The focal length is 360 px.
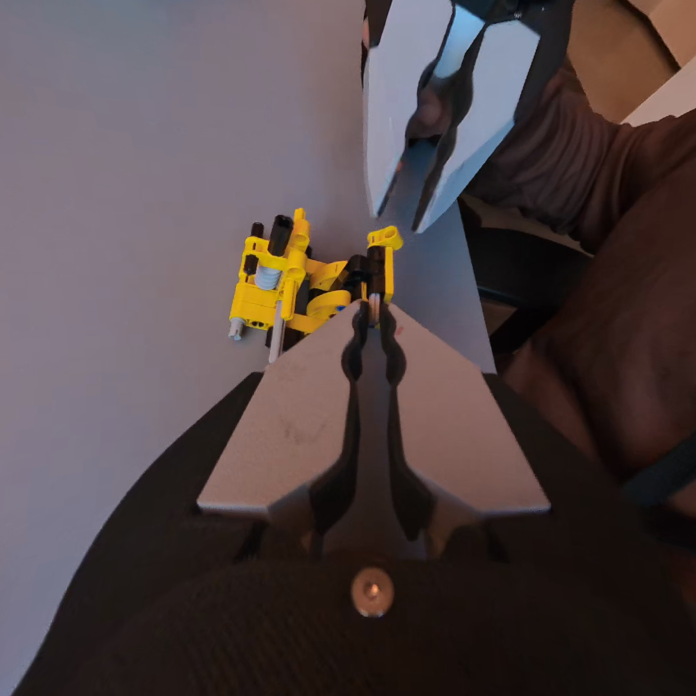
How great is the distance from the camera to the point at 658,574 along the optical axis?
2.07 inches

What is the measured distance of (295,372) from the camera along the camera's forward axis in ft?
0.318

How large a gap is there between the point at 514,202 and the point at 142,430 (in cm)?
35.2

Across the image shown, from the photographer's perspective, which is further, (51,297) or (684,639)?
(51,297)

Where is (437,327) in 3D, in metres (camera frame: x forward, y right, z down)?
(0.206, 0.052, -0.012)

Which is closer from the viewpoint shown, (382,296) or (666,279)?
(382,296)

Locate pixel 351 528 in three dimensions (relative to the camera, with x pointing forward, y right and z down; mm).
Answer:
(148, 2, 72)

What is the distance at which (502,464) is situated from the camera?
2.76 inches

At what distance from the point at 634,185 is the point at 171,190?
0.347m

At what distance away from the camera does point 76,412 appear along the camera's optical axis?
0.429 ft

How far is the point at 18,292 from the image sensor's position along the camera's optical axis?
0.453 feet

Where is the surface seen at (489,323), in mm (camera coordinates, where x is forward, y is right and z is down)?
(1115, 451, -79)

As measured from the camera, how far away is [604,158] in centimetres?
30.3

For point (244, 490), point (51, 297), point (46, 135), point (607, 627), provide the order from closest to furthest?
point (607, 627)
point (244, 490)
point (51, 297)
point (46, 135)

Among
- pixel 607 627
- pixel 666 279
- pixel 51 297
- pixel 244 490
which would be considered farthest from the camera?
pixel 666 279

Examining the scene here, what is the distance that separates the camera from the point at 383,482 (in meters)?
0.160

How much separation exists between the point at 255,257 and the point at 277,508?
104mm

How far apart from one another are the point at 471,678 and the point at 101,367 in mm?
144

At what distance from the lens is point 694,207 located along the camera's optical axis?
0.703 ft

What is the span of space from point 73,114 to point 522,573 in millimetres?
236

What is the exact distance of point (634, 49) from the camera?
350.9 centimetres

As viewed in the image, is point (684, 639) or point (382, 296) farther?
point (382, 296)

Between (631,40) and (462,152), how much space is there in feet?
18.284
